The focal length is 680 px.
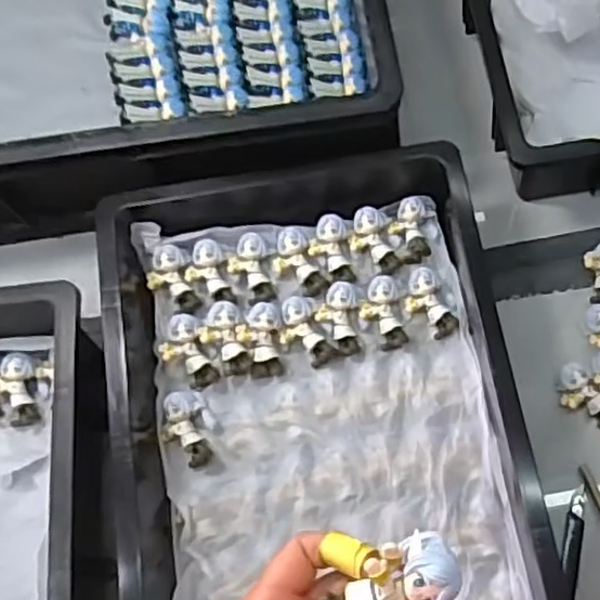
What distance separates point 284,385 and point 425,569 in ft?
1.10

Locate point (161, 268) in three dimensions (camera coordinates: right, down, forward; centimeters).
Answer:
(-11.1, -2.1, 63.4)

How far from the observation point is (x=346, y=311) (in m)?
0.59

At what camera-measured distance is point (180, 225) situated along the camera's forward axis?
2.102 ft

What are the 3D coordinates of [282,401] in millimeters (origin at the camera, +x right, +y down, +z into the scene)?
(-11, 89, 587)

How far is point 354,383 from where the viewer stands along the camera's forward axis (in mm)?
581

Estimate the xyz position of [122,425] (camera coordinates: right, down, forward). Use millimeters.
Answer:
(-126, 98, 540)

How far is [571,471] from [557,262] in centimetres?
20.4

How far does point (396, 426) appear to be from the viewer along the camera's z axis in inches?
22.08

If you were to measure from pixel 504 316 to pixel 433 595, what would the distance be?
402 mm

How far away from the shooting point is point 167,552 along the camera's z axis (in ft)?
1.78

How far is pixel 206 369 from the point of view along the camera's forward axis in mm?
598

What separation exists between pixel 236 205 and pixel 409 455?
27.1 cm

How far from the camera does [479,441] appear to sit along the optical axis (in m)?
0.54

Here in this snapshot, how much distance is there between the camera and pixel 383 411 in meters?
0.57

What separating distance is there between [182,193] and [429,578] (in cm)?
44.2

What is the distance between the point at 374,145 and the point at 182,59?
0.22m

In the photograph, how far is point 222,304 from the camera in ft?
1.99
